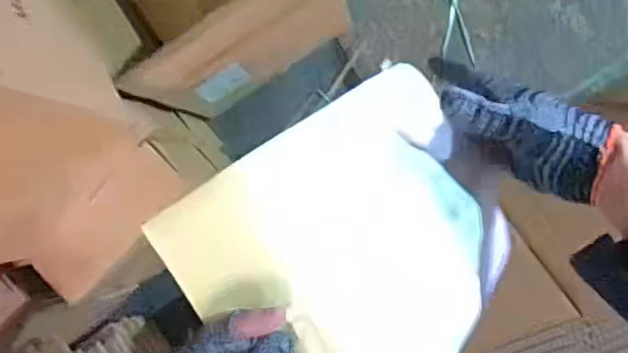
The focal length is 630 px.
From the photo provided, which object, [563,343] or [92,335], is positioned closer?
[563,343]

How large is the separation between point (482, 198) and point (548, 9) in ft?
3.586

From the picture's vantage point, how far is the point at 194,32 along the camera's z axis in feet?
3.863

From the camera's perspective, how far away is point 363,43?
1515mm

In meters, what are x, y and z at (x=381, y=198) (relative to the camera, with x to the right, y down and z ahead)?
(0.050, 0.017, 0.468)

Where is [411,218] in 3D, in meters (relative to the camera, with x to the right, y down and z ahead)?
(0.074, 0.033, 0.479)

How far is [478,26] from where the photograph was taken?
149.8 cm

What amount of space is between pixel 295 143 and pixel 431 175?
0.122 m

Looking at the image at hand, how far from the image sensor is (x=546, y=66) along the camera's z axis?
4.847ft

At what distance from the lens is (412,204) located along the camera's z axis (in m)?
0.481

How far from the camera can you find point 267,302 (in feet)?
1.311

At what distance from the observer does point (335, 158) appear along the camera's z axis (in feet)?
1.478

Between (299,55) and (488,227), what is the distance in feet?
3.320

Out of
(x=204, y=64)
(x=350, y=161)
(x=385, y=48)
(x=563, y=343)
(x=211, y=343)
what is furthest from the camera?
(x=385, y=48)

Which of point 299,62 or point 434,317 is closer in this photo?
point 434,317

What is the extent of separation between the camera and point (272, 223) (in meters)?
0.412

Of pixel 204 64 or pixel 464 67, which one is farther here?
pixel 464 67

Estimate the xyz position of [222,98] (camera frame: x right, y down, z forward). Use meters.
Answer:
(-0.187, -0.158, 1.325)

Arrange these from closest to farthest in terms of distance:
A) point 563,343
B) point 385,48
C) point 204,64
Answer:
point 563,343 → point 204,64 → point 385,48

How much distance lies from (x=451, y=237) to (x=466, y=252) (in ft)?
0.059

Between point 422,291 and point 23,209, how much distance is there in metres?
0.748

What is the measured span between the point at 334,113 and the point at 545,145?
0.502 ft

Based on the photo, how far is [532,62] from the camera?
1.485 metres
